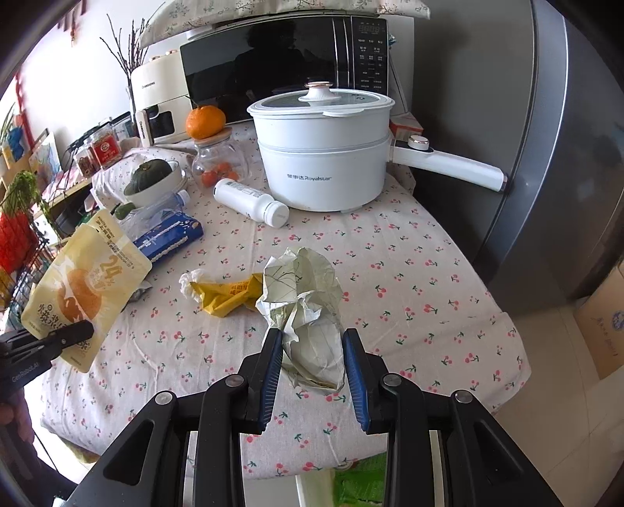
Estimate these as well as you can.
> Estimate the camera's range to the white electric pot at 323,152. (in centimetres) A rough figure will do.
29 centimetres from the camera.
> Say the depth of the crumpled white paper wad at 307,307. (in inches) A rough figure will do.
About 4 inches.
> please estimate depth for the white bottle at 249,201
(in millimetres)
It's 362 millimetres away.
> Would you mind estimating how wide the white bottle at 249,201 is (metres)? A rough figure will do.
About 0.05 metres, judging by the image.
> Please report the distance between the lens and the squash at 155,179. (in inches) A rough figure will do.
It's about 16 inches away.
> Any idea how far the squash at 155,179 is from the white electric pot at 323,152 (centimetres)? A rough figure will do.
It's about 37 centimetres.
